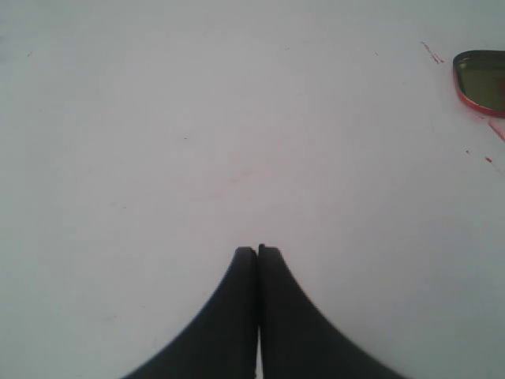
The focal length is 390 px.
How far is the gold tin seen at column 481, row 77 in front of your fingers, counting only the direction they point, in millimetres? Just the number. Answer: 274
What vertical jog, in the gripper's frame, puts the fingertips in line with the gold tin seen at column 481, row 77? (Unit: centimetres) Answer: 2.6 up
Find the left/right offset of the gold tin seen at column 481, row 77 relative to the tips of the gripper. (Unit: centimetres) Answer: 21.4 right
